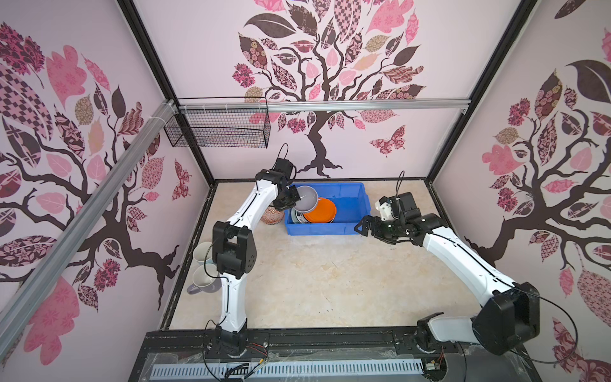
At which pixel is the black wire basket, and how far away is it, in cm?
(185, 128), 97.7 cm
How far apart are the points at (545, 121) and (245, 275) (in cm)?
94.4
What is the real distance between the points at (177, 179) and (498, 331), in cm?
111.5
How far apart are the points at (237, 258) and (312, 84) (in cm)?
70.8
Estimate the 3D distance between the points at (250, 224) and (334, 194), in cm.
64.5
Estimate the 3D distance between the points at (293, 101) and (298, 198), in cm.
40.8
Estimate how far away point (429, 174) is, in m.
1.243
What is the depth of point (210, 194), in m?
1.240
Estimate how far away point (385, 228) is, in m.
0.715
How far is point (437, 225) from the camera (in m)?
0.569
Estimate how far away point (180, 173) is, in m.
0.993
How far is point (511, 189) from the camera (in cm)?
78.2
